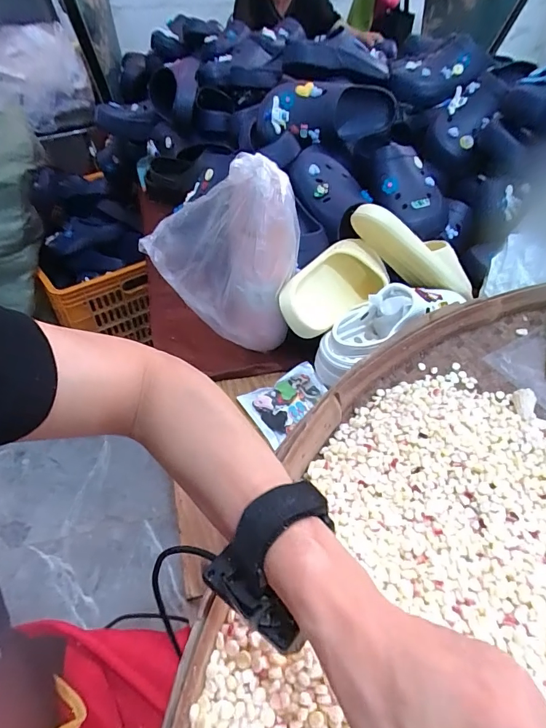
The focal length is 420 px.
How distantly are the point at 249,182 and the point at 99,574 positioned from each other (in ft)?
3.140

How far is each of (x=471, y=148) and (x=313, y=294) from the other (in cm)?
53.4

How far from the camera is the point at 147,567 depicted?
988 millimetres

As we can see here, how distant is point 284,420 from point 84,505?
84.8 cm

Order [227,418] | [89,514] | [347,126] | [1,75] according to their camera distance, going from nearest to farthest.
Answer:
[227,418] < [347,126] < [89,514] < [1,75]

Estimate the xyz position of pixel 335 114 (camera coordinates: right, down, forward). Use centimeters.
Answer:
(12.4, -49.7, 83.5)

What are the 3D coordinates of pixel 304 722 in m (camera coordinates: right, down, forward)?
(0.022, 0.251, 0.293)

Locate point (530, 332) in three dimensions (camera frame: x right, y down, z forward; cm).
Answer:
(36.5, -4.4, 59.3)

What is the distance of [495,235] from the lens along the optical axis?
2.533 ft

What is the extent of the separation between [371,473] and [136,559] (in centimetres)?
80.3

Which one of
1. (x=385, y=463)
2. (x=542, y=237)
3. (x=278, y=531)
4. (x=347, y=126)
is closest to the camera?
(x=278, y=531)

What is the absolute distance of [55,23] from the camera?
1735 mm

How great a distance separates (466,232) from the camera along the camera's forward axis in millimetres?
786

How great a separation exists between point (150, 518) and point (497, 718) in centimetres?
102.2

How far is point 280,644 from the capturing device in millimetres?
235

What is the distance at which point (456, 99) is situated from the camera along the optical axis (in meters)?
0.814

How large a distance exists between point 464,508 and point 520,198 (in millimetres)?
598

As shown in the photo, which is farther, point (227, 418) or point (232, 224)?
point (232, 224)

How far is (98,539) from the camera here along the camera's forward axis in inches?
41.86

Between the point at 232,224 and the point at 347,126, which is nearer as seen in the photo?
the point at 232,224

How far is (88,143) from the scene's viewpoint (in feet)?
6.255

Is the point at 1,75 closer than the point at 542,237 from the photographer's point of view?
No

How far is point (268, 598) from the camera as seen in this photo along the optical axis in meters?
0.233
